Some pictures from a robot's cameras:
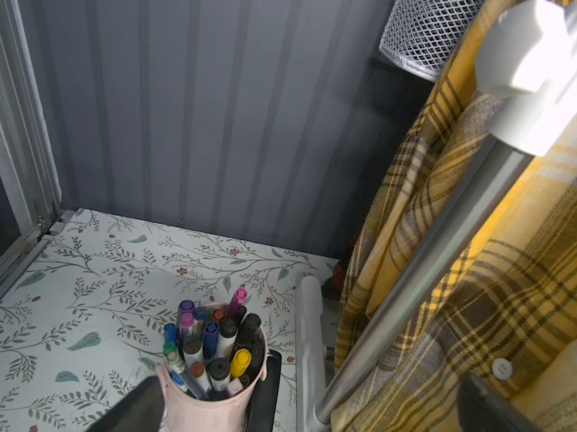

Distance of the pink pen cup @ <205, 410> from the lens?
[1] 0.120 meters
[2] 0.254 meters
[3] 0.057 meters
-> 2
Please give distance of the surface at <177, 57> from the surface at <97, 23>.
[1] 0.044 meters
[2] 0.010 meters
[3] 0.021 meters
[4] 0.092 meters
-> 4
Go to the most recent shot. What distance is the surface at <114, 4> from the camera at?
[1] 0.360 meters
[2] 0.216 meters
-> 1
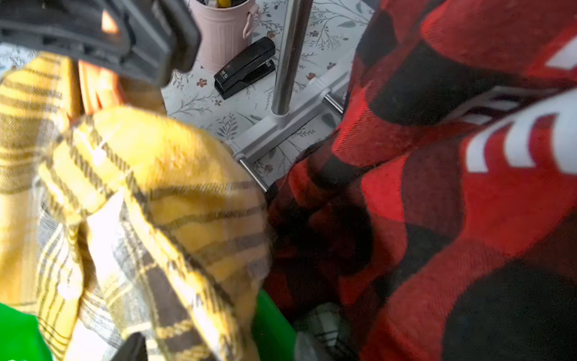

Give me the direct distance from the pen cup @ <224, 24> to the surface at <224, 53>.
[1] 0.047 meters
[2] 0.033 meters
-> 1
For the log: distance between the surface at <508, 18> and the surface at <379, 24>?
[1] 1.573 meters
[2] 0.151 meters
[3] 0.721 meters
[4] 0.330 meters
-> 2
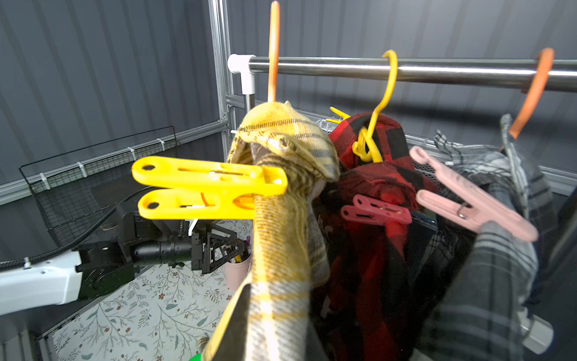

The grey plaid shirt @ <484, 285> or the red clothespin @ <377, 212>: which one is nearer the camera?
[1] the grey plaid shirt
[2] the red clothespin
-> 1
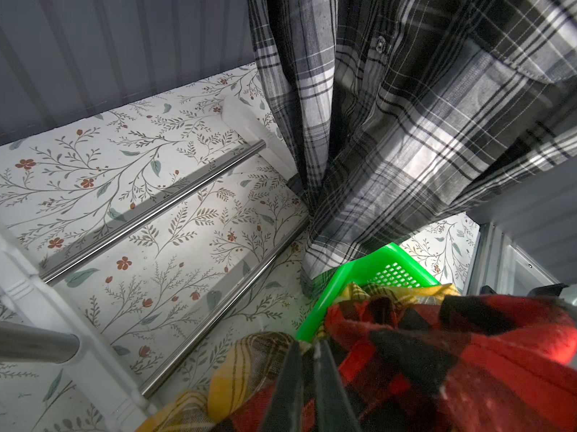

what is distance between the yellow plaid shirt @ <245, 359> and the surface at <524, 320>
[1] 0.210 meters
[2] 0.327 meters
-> 1
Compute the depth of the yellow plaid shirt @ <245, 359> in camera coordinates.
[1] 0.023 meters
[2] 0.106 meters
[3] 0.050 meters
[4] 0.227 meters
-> 4
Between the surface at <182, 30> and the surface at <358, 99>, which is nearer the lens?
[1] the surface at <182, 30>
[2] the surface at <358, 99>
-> 2
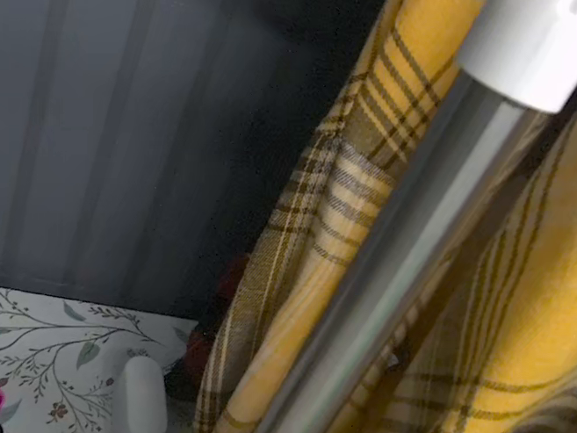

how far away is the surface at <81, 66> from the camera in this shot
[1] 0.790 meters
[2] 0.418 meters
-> 2
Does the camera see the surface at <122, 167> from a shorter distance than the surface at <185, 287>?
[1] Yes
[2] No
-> 1
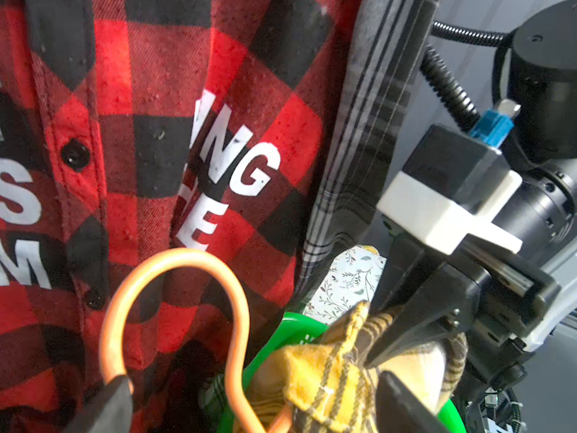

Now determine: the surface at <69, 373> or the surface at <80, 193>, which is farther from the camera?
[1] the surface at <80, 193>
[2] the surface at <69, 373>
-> 2
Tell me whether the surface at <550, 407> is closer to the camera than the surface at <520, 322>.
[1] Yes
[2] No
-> 2
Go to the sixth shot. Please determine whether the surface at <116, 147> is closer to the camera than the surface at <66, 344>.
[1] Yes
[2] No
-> 1
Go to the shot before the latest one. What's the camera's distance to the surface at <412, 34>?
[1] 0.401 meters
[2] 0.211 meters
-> 2
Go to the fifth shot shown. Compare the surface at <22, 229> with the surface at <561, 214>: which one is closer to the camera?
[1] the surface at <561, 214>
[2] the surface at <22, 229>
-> 1
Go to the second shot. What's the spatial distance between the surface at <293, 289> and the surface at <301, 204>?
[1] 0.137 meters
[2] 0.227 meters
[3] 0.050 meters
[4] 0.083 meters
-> 4
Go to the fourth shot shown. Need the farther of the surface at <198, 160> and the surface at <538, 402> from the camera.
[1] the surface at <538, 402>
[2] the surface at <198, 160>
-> 2
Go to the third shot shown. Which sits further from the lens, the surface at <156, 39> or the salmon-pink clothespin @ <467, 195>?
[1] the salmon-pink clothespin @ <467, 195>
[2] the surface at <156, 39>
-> 2
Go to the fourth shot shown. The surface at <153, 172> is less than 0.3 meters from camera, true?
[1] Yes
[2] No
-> 2
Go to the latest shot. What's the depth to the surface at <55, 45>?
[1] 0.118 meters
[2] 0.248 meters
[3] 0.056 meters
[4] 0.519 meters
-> 1
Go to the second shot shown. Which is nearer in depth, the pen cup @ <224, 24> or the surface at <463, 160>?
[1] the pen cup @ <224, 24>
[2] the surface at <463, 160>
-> 2
